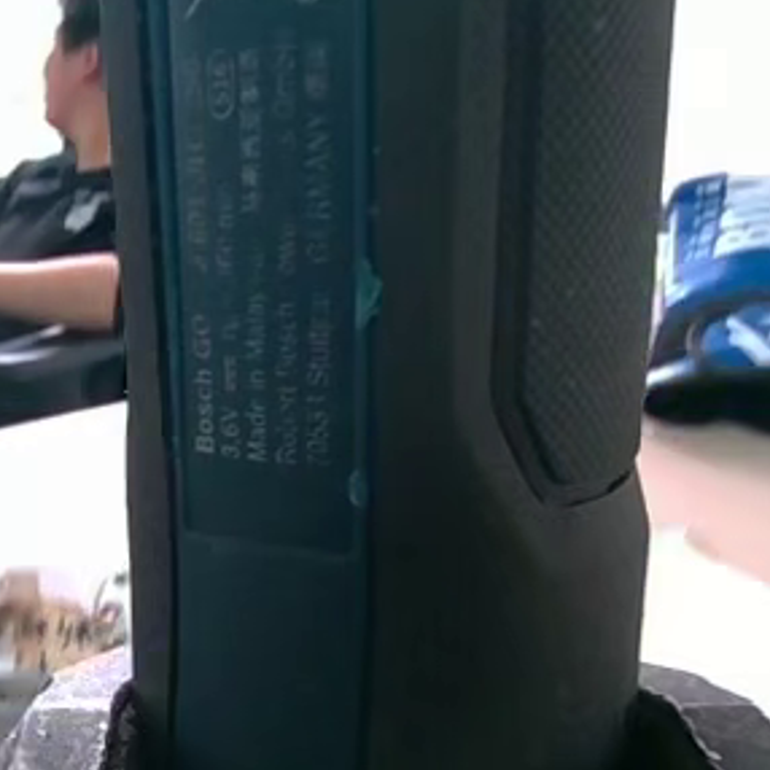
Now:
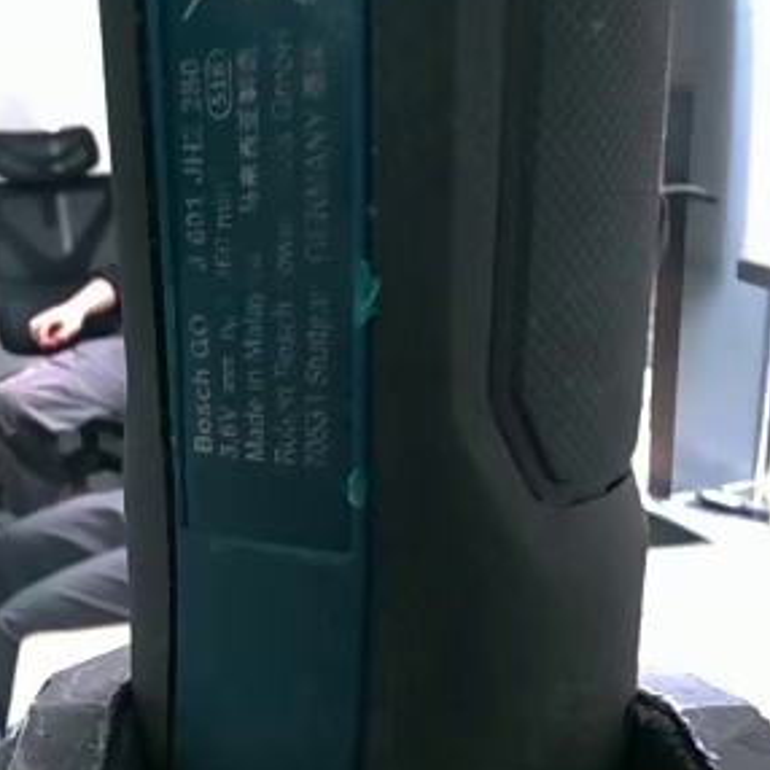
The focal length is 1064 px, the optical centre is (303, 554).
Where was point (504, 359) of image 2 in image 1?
on the gripper
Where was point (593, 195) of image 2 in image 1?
on the gripper
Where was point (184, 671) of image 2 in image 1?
on the gripper
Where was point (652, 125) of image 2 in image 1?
on the gripper
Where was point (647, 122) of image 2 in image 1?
on the gripper
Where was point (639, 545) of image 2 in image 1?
on the gripper
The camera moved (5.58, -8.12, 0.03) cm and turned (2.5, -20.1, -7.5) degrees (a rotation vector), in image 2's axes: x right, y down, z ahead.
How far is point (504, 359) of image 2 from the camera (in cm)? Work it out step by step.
In image 1: it moves with the camera, so can't triangulate
Depth by eye ≈ 6.1 cm
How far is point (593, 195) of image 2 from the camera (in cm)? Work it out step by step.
In image 1: it moves with the camera, so can't triangulate
Depth by eye ≈ 6.1 cm
